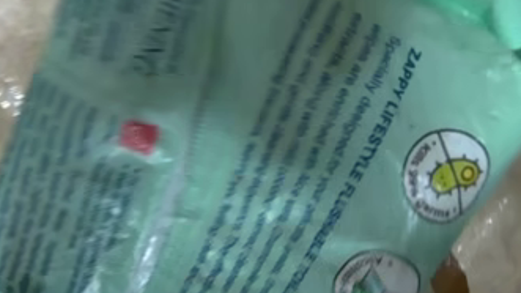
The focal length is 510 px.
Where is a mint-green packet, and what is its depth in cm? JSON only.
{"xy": [301, 77], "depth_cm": 7.2}
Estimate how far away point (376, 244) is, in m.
0.075
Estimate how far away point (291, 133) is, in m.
0.074
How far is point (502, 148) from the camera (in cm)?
7.4
